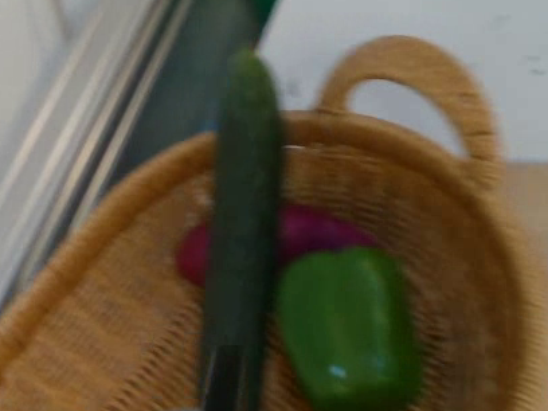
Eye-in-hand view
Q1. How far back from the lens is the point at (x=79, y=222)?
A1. approx. 23.2 inches

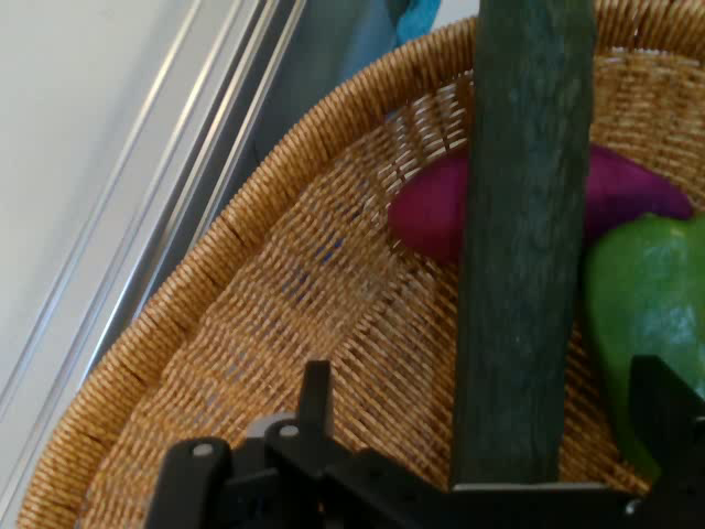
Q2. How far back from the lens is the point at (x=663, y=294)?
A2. approx. 8.3 inches

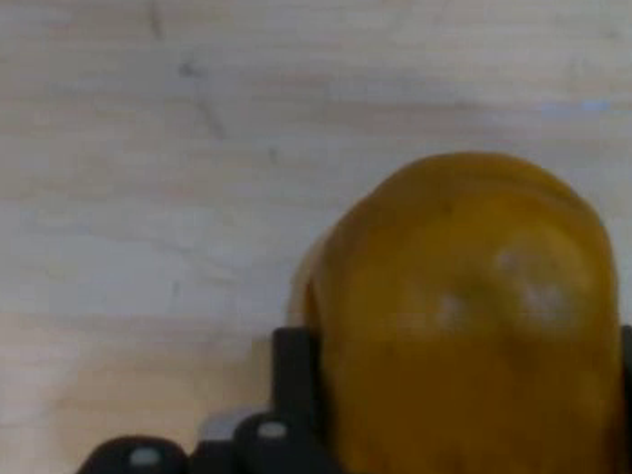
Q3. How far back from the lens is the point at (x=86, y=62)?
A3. approx. 9.7 inches

